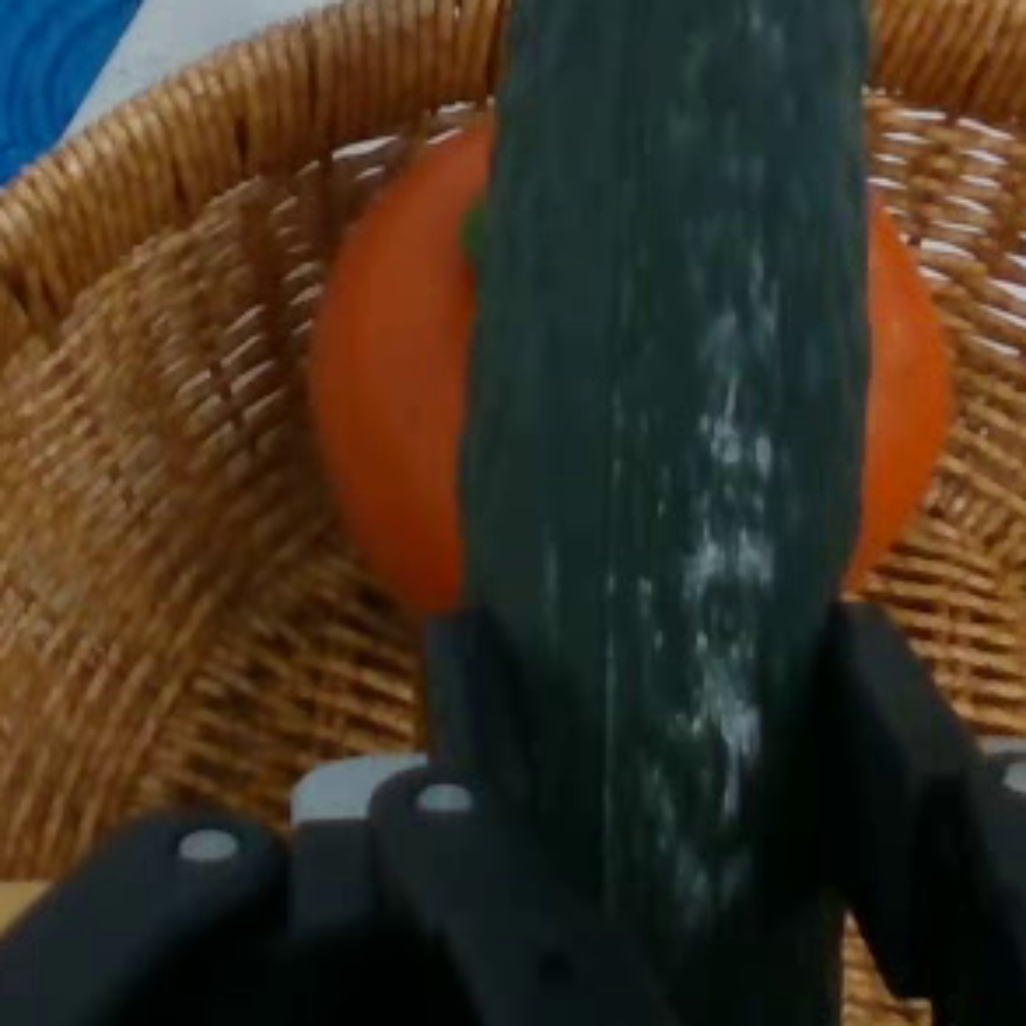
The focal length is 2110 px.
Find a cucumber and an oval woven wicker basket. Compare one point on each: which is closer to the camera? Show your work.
Cucumber: pixel (670, 351), depth ~ 17.6 cm
Oval woven wicker basket: pixel (40, 593), depth ~ 33.9 cm
Comparison: 17.6 < 33.9
Answer: cucumber
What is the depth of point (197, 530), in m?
0.348
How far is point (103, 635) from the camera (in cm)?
33.9
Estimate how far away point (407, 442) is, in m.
0.301
